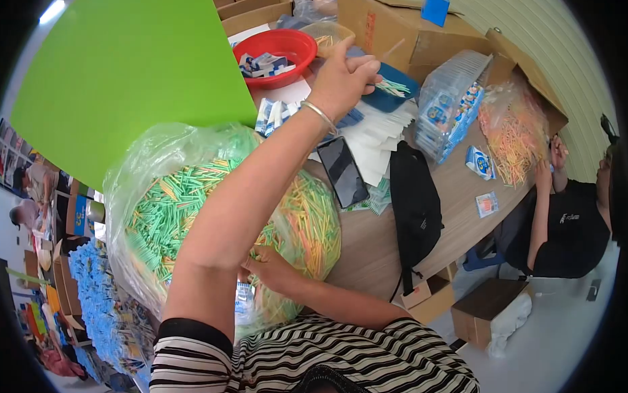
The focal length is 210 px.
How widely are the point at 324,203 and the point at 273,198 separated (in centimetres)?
23.2

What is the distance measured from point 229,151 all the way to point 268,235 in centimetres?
19.9

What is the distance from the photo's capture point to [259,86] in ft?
1.850

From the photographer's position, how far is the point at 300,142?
0.760 feet

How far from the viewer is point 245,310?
0.376 m

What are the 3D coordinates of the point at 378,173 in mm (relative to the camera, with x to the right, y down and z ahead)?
(155, -55, 482)

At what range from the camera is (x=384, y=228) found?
0.477 m

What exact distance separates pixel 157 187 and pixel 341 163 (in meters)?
0.588

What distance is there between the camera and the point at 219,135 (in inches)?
17.14

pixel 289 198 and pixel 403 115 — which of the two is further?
pixel 403 115

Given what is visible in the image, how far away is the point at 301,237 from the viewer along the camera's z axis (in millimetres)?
411

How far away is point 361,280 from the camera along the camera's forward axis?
0.447 metres

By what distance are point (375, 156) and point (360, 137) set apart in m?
0.059

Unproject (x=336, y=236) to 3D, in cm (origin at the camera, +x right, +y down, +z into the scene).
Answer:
(5.1, 9.0, 46.0)

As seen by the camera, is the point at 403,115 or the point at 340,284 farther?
the point at 403,115

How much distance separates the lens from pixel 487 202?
1.565 ft

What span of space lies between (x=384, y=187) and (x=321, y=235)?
0.203 metres

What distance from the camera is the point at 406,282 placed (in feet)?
1.435

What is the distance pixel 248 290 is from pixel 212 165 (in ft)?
0.970

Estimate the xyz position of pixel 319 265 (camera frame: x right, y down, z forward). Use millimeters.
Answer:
(11, 142, 412)
